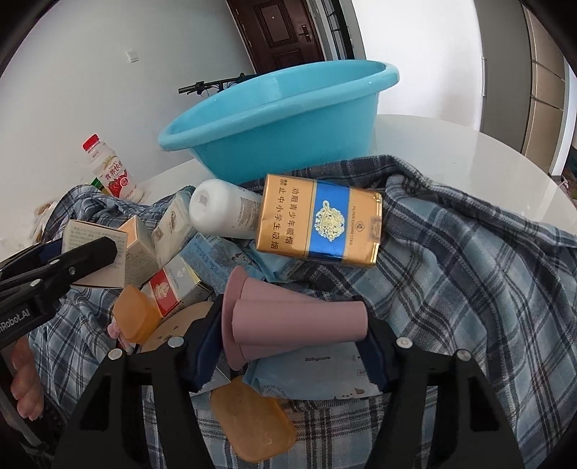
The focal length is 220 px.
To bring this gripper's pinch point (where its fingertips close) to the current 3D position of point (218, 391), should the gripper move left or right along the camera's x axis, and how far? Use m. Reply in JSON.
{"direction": "left", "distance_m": 0.047}

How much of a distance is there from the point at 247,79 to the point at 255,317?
1358 millimetres

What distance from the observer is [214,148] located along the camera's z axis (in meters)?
0.17

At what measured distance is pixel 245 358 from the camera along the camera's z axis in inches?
3.70

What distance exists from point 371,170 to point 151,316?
21.8 cm

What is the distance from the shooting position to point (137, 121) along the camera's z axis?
84.2cm

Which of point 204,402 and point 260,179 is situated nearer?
point 204,402

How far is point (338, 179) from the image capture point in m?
0.17

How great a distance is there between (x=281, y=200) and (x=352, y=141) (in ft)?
0.36

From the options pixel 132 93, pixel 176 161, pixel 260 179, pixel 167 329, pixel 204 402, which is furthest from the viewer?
pixel 176 161

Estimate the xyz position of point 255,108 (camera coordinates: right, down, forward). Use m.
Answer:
(-0.022, -0.089, 0.129)

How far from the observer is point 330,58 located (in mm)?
2381

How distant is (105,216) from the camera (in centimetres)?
30.8

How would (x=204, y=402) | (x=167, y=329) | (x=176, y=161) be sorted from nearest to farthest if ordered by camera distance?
(x=204, y=402) → (x=167, y=329) → (x=176, y=161)

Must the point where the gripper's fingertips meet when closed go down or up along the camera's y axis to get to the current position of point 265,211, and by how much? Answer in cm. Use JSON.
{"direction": "up", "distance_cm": 5.6}

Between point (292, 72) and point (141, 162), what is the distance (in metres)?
0.97

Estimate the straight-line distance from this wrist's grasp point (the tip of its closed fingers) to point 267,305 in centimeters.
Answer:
4.3

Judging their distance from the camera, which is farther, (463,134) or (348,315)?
(463,134)

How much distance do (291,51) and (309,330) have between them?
4102mm

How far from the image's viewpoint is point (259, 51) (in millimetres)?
2684

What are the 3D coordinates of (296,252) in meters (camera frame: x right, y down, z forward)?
(0.006, 0.007, 0.141)

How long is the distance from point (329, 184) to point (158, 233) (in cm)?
20.1

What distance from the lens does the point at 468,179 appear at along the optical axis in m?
0.20

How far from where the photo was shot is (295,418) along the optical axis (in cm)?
11.3

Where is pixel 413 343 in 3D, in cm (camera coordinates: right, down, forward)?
(4.9, 4.0, 7.0)

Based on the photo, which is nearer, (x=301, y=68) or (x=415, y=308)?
(x=415, y=308)

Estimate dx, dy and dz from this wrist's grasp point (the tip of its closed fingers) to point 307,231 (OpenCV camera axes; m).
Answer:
(0.012, -0.043, 0.013)
